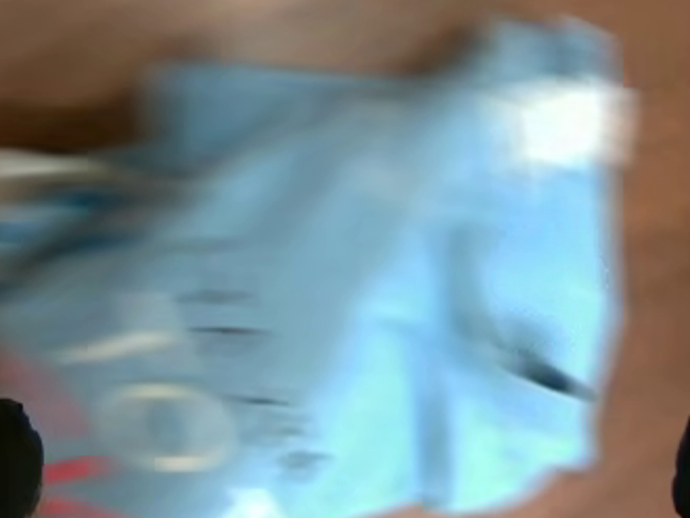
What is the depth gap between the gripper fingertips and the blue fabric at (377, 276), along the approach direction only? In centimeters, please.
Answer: 13.0
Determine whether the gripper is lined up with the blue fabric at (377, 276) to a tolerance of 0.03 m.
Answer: No
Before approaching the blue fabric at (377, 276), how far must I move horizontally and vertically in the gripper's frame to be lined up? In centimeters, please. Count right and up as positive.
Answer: (0.7, -5.7)
